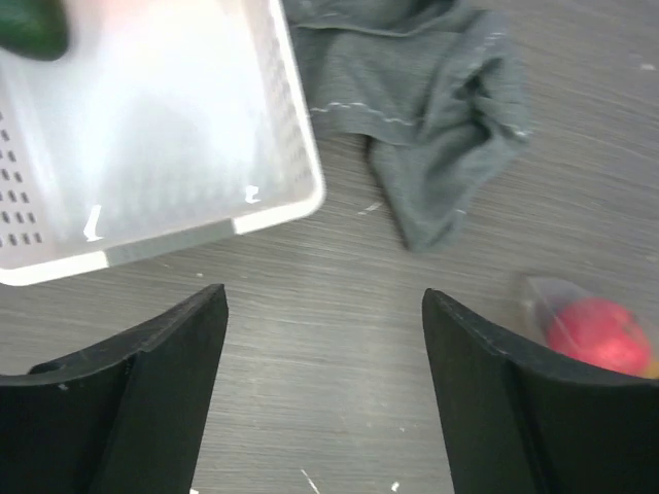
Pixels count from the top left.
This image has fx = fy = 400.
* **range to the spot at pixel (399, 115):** 347 mm.
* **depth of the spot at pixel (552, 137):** 411 mm.
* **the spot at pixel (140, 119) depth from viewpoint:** 318 mm.
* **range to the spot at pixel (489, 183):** 397 mm.
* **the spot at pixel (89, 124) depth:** 310 mm.
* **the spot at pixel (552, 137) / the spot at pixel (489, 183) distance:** 88 mm.
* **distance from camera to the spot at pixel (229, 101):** 334 mm.
